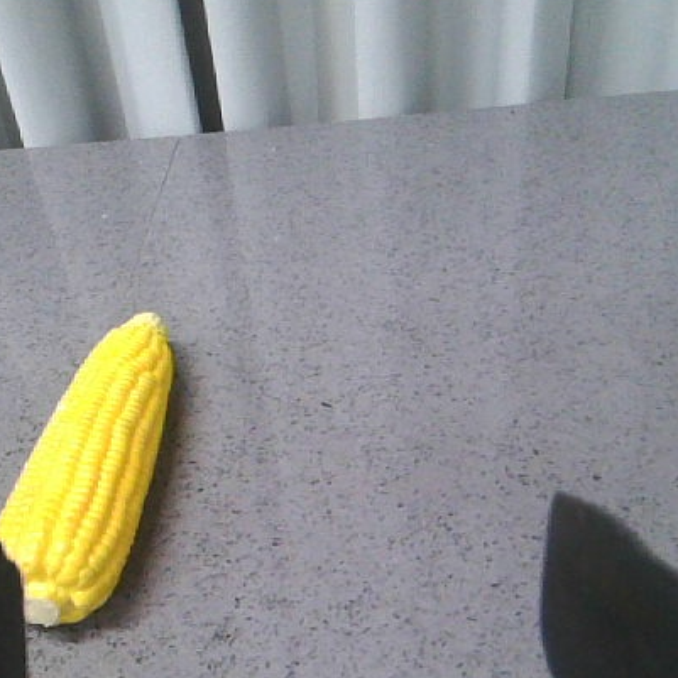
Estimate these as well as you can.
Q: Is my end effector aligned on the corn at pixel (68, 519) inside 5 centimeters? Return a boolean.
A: false
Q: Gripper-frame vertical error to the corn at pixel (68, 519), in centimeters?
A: down by 9.0
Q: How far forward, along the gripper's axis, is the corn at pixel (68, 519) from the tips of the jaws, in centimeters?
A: 16.8
